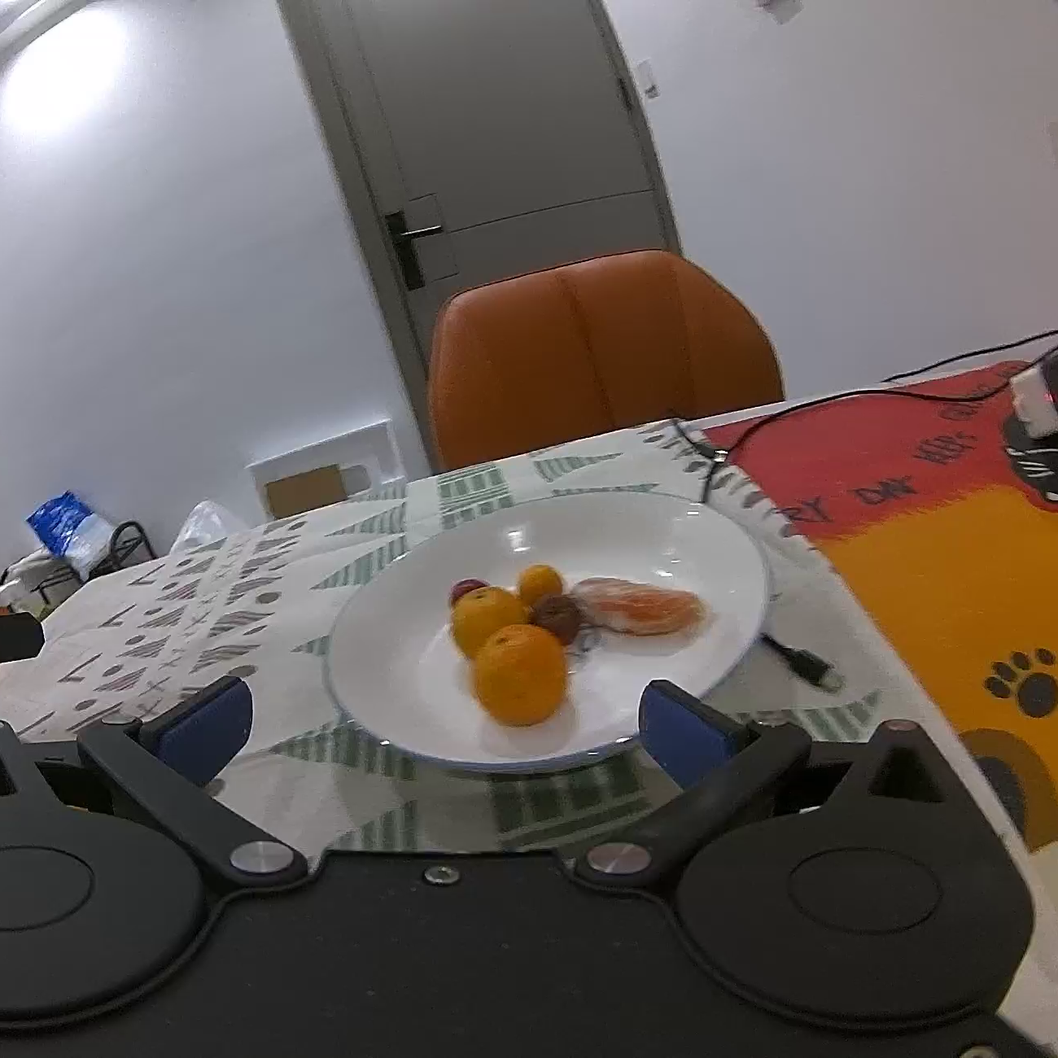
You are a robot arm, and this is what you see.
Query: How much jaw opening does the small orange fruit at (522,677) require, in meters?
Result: 0.038
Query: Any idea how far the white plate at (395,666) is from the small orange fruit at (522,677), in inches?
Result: 3.2
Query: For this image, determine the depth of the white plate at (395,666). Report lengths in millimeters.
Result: 293
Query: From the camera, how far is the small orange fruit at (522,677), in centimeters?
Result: 23.4
